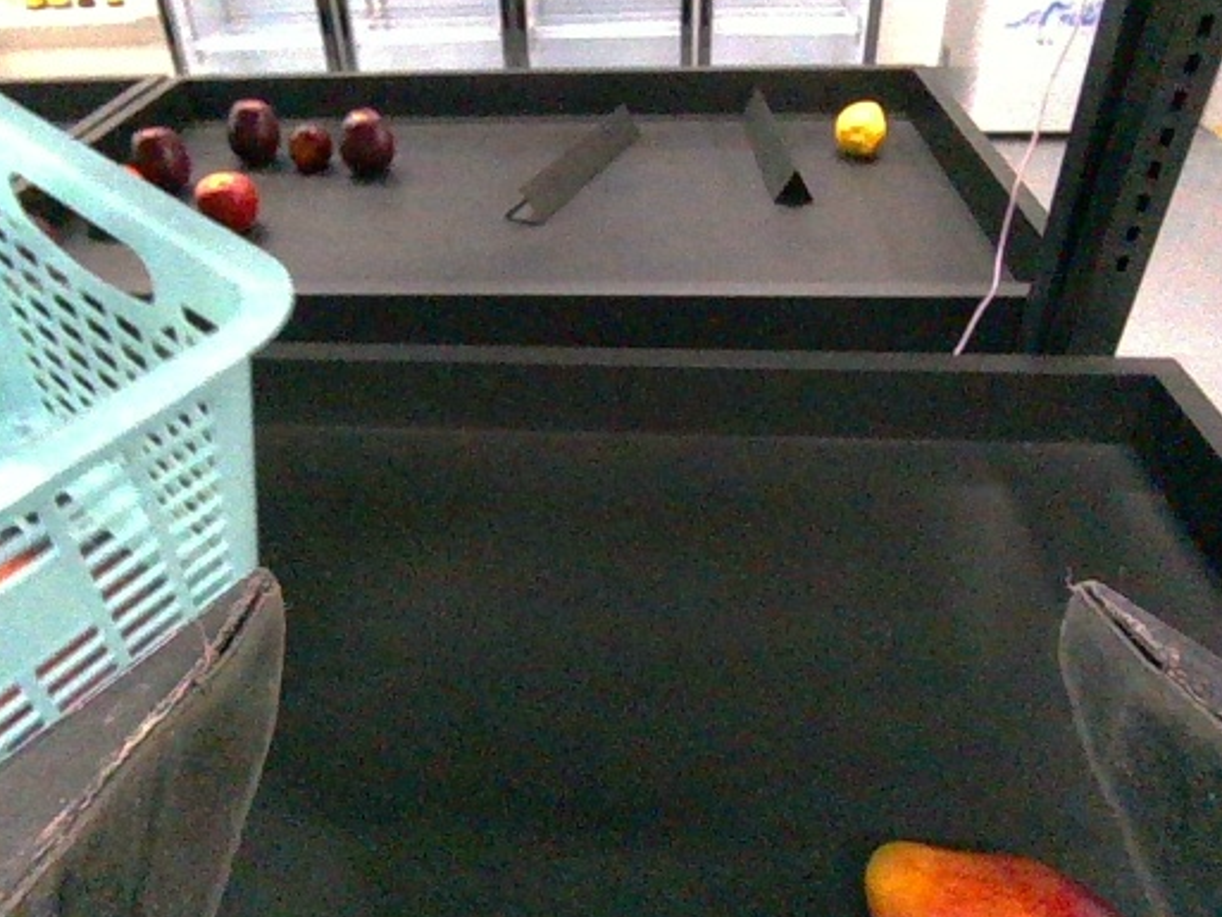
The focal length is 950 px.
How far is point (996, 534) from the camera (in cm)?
69.9
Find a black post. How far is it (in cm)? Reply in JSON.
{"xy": [1166, 55], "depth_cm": 63.6}
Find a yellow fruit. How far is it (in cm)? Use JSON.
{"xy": [863, 125], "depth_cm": 127.9}
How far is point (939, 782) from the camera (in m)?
0.525
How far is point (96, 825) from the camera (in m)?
0.067
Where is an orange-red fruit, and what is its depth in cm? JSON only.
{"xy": [1001, 908], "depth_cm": 42.6}
